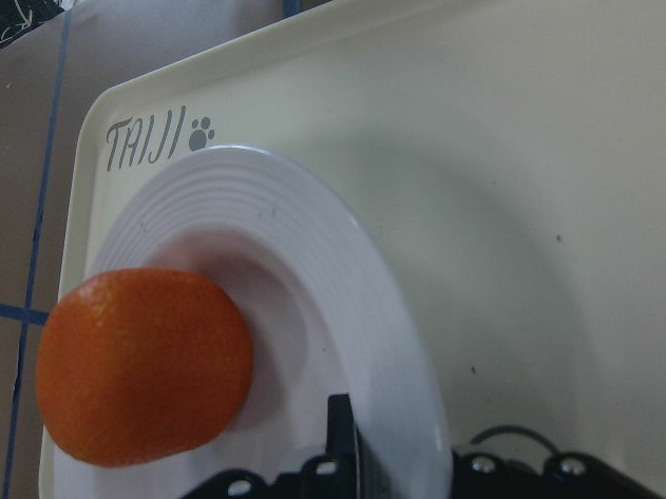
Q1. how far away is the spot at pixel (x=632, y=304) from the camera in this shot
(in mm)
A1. 135 millimetres

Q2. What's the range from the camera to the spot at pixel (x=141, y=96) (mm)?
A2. 294 millimetres

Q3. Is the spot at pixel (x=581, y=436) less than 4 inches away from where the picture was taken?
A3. no

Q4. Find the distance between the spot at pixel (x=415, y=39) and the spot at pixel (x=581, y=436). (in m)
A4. 0.147 metres

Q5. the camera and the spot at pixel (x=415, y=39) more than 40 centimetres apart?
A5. no

